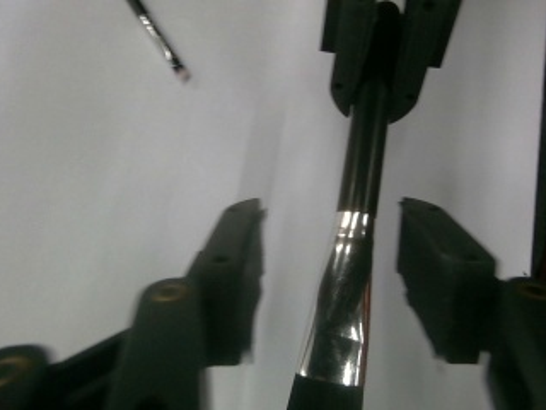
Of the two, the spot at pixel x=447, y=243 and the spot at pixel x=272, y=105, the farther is the spot at pixel x=272, y=105.
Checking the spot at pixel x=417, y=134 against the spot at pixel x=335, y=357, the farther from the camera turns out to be the spot at pixel x=417, y=134.
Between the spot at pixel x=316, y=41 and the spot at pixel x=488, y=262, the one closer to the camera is the spot at pixel x=488, y=262.
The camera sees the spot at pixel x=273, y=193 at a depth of 6.5 inches.
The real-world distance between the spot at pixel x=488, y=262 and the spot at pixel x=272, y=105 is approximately 5.1 inches.
